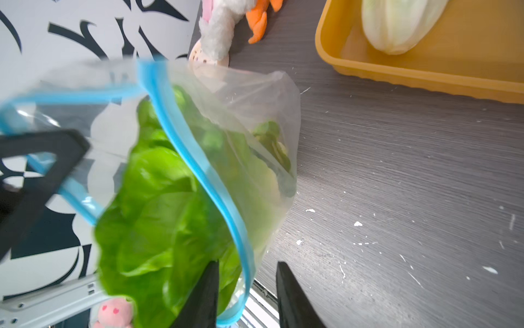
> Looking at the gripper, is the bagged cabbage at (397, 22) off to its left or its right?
Right
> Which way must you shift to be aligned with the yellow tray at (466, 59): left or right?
Right
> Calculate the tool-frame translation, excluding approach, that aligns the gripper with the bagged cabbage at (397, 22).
Right: 6.7 inches, then up: 5.2 inches
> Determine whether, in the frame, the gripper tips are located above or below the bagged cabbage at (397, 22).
Below
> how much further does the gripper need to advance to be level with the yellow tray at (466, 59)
7.9 inches
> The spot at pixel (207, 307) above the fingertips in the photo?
No
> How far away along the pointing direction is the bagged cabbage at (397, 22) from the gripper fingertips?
8.0 inches
